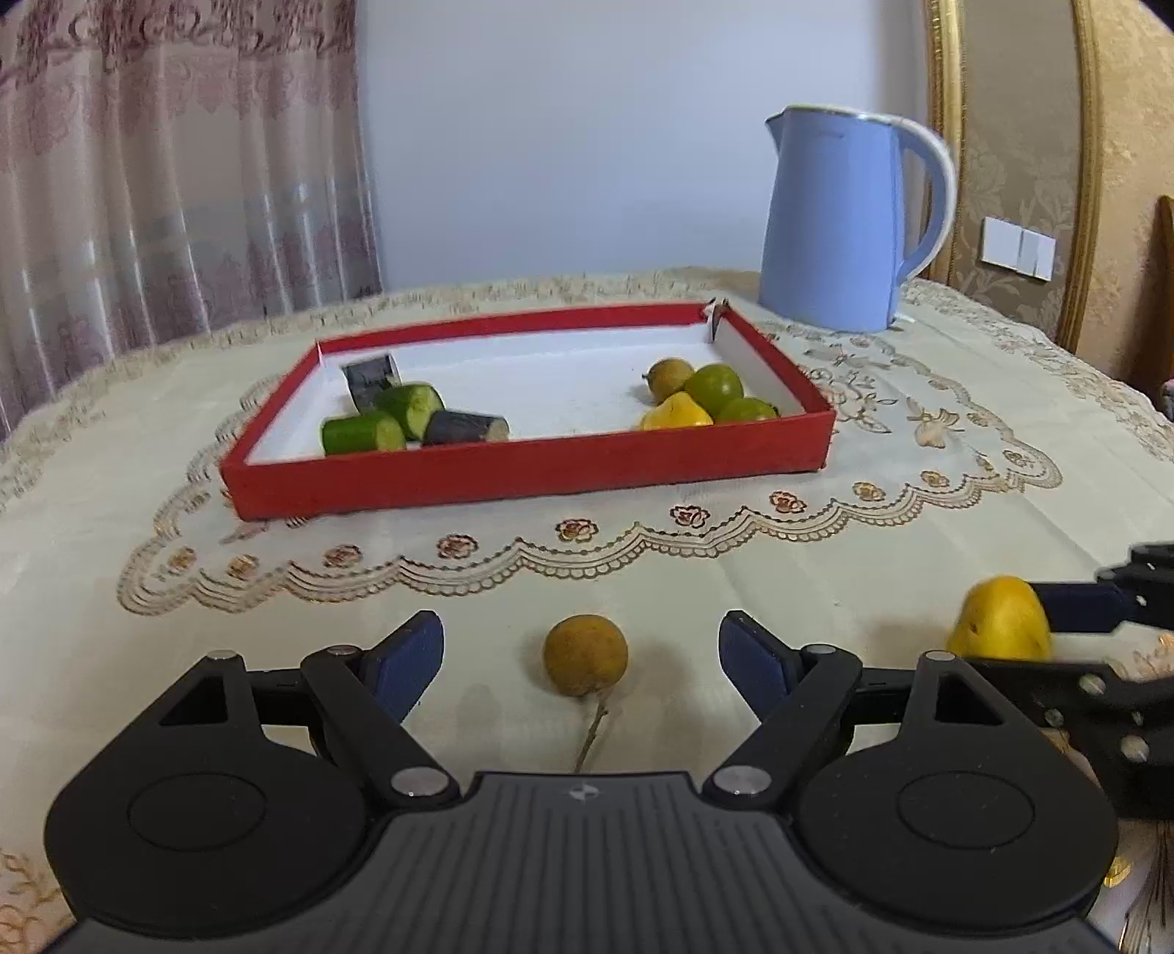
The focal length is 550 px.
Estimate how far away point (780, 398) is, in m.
0.32
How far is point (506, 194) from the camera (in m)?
1.11
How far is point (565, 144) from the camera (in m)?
1.02
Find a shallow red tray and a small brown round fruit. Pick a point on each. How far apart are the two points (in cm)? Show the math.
Shallow red tray: at (514, 470), depth: about 24.7 cm
Small brown round fruit: at (585, 654), depth: about 16.2 cm
Difference in the image plane: about 6.6 cm
Depth difference = 24.7 - 16.2 = 8.5 cm
Total distance = sqrt(difference in the image plane^2 + depth difference^2) = sqrt(6.6^2 + 8.5^2) = 10.8 cm
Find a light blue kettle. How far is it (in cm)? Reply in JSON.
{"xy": [844, 221], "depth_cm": 44.1}
